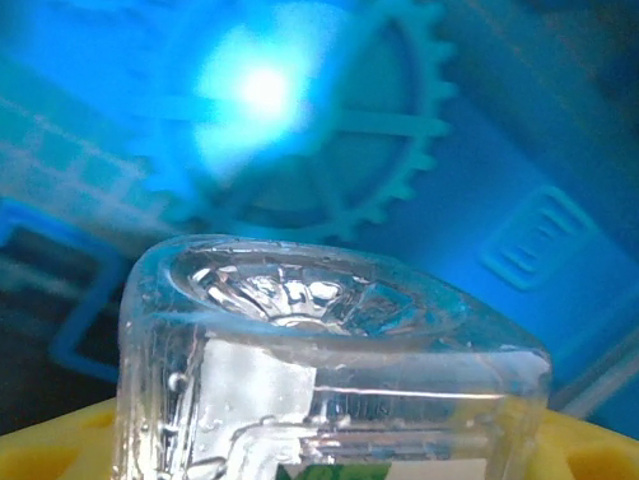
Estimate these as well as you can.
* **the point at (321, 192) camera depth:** 480 mm.
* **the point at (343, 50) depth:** 413 mm.
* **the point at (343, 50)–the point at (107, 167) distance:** 220 mm.
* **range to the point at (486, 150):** 502 mm.
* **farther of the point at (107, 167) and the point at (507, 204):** The point at (507, 204).
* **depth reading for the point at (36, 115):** 373 mm.
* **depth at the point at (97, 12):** 349 mm.
